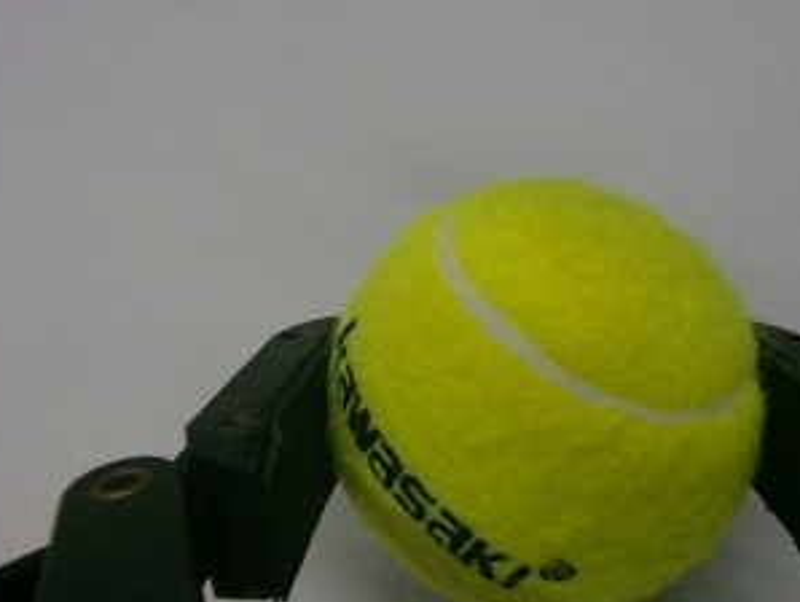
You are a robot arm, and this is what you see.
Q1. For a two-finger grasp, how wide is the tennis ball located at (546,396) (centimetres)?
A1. Approximately 5.8 cm.

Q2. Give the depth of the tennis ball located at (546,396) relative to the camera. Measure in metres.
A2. About 0.066 m.

